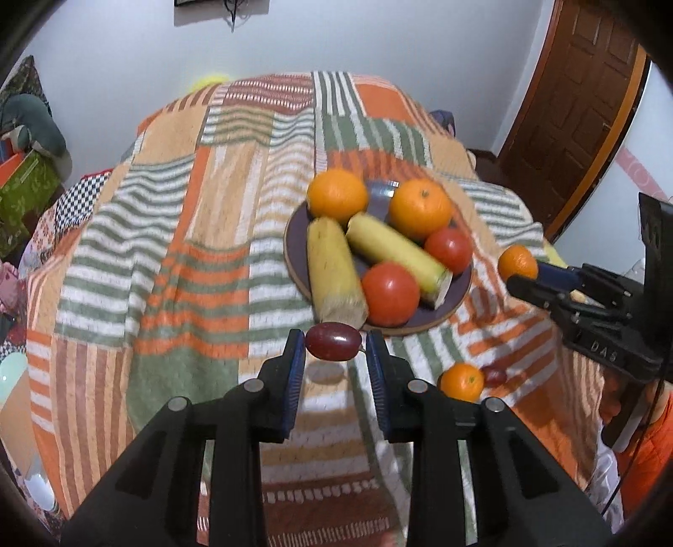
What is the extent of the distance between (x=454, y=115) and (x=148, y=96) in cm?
186.8

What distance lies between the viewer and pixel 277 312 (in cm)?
21.1

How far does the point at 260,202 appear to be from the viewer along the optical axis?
28.1cm

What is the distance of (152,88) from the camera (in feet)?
2.361

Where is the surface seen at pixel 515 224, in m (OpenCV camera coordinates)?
(0.281, -0.076, 0.336)

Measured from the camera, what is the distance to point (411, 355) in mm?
198

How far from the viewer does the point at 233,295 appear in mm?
220

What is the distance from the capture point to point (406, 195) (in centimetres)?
24.7

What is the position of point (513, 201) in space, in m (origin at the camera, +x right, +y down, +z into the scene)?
(0.312, -0.125, 0.370)

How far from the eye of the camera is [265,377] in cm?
8.5

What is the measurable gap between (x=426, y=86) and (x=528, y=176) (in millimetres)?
1111

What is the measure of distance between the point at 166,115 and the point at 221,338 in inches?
16.60

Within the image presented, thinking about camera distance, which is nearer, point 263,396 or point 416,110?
point 263,396

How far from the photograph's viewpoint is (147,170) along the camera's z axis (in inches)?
11.59

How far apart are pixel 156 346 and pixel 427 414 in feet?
0.680

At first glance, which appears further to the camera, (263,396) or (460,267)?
(460,267)

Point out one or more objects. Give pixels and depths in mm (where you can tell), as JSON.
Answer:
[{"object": "striped patchwork cloth", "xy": [176, 252], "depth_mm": 229}, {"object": "brown door", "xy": [567, 105]}, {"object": "dark plate", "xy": [460, 290], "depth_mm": 230}, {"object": "dark red grape", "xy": [332, 341], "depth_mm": 123}]

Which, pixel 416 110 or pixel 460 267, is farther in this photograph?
pixel 416 110
